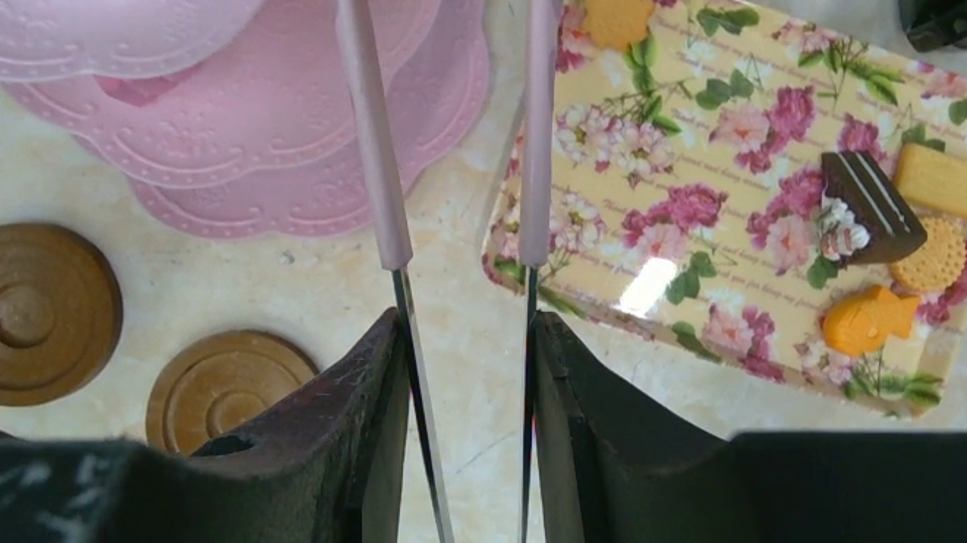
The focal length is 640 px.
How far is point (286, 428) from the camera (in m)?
0.079
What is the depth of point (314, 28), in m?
0.284
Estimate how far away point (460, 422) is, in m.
0.391
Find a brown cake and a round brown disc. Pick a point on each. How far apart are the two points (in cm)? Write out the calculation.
Brown cake: at (871, 229), depth ≈ 35.0 cm
Round brown disc: at (25, 300), depth ≈ 37.5 cm
Gap in the image plane ≈ 49.2 cm
Depth gap = 37.5 − 35.0 = 2.5 cm
Straight-line distance = √(gap in the image plane² + depth gap²) = √(49.2² + 2.5²) = 49.3 cm
